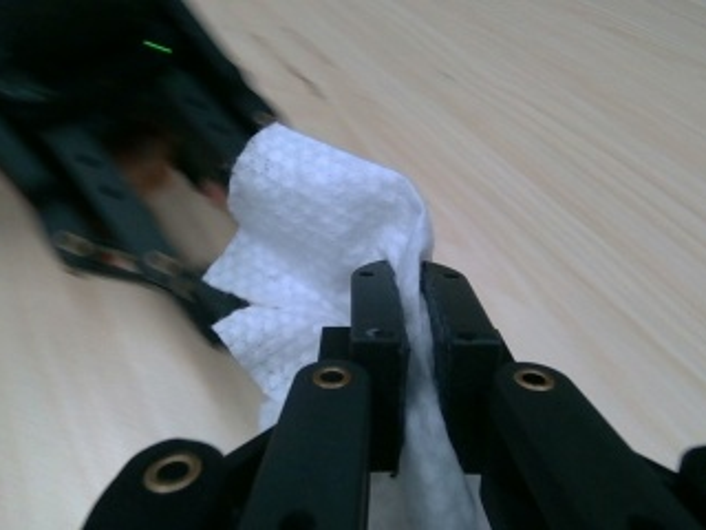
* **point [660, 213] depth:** 23.9cm
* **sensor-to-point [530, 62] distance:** 32.3cm
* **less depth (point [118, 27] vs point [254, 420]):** point [118, 27]
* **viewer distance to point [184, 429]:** 17.3cm
